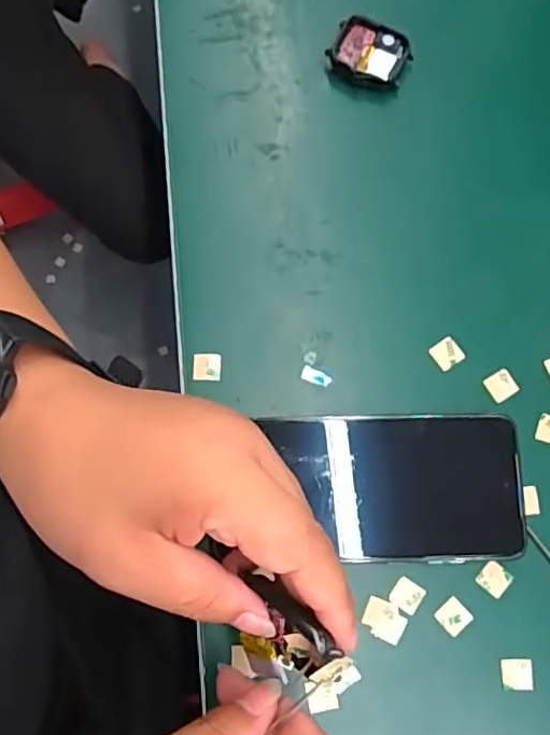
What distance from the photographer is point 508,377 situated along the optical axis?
14.38 inches

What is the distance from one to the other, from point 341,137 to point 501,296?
0.455 ft

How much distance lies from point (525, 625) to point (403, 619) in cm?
6.5

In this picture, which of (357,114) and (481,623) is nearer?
(481,623)

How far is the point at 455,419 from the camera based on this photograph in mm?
343

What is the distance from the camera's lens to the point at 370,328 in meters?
0.373

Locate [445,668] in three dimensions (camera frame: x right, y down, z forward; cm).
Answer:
(8.9, 16.0, 31.4)

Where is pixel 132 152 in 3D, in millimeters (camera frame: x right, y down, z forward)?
(-165, -238, 764)

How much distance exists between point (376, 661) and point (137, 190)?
636 mm

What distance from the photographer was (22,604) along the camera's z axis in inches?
12.41

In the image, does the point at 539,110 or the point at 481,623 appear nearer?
the point at 481,623

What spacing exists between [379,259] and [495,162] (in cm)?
9.8

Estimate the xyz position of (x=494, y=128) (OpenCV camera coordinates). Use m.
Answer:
(0.134, -0.142, 0.419)

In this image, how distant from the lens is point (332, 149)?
1.348 ft

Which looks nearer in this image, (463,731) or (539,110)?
(463,731)

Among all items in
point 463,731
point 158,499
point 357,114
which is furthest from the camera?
point 357,114

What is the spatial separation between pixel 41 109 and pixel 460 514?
64.2 cm

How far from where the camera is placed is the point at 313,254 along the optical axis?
0.387 meters

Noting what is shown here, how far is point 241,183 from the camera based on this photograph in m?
0.399

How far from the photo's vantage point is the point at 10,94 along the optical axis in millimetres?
709

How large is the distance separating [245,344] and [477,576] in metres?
0.181

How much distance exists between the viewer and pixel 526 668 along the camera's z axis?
1.034ft

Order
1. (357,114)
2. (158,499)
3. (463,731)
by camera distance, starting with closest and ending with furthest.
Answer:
(158,499)
(463,731)
(357,114)
